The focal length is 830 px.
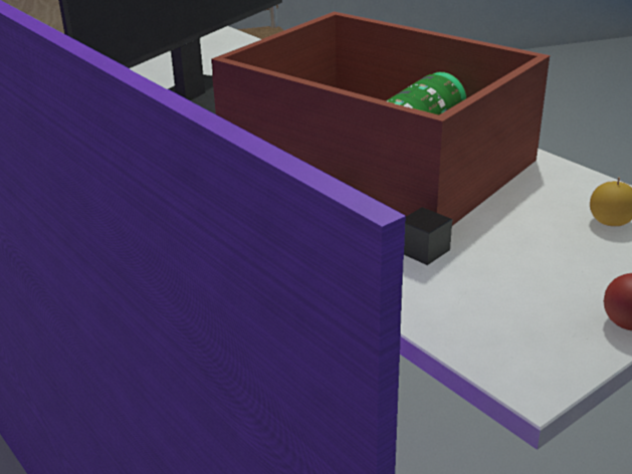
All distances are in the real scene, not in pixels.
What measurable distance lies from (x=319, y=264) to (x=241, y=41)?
1.352 meters

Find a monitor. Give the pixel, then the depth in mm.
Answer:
(159, 31), 1395 mm

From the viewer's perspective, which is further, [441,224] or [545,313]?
[441,224]

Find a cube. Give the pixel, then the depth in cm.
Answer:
(427,235), 103.2 cm

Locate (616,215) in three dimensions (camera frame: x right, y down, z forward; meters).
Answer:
(0.395, -0.028, 1.095)

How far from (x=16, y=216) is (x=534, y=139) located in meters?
0.774

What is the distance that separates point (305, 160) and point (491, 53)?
0.334 meters

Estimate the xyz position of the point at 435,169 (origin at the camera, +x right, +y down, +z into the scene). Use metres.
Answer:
(0.152, -0.086, 1.059)

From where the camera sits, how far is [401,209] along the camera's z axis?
3.689ft

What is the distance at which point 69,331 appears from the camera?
117.4 cm

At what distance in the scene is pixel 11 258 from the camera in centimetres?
129.7

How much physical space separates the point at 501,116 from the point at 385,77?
0.311 metres

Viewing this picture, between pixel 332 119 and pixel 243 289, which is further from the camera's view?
pixel 332 119

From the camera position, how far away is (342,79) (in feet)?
4.833

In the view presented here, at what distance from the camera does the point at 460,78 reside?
131.7 cm

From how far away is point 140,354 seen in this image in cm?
96.5

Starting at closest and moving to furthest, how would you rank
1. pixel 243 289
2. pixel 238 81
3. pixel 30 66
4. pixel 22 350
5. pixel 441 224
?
pixel 243 289 → pixel 30 66 → pixel 441 224 → pixel 238 81 → pixel 22 350

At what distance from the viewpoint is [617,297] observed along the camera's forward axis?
90.8cm

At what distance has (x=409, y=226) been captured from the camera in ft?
3.438
